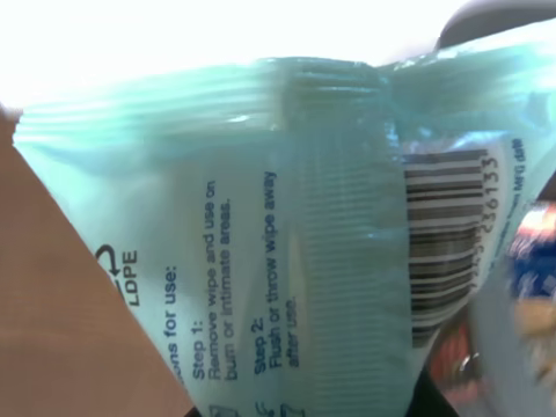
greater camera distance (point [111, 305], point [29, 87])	point [29, 87]
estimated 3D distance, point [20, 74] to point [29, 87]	23 millimeters
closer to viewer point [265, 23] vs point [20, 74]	point [265, 23]
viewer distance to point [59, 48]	519 millimeters
